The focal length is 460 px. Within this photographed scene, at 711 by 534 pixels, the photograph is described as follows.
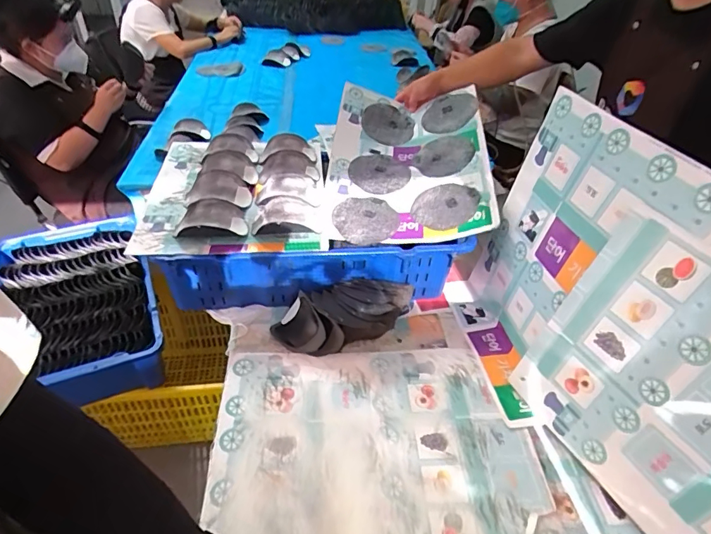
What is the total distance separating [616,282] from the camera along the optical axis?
0.71 m

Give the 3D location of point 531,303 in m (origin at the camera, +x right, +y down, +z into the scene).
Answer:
(0.338, 0.070, 0.882)

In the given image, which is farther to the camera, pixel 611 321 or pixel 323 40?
pixel 323 40

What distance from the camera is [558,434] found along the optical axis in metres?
0.79

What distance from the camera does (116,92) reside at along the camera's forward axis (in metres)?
1.59

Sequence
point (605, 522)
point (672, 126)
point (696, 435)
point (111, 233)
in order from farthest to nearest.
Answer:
point (111, 233), point (672, 126), point (605, 522), point (696, 435)

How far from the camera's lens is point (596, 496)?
0.74m

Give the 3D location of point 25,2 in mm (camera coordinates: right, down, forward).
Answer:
(-1022, -818, 1425)

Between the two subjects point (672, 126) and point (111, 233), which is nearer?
point (672, 126)

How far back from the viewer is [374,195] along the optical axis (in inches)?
42.75

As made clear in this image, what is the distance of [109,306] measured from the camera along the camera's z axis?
4.292ft

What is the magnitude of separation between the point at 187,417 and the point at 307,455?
2.686 feet

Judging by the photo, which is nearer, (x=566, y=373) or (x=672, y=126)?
(x=566, y=373)

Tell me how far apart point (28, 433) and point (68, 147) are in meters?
1.50

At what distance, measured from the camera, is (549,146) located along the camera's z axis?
884 mm

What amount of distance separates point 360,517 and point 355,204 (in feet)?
2.08

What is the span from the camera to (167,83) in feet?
7.78

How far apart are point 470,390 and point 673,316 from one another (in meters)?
0.36

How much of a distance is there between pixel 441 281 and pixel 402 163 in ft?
1.15

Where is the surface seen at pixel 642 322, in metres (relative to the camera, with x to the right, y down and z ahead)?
(0.423, 0.083, 0.678)

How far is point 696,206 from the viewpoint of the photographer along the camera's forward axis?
0.62 meters

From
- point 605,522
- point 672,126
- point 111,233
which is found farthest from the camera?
point 111,233

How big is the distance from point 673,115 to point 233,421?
3.669 feet
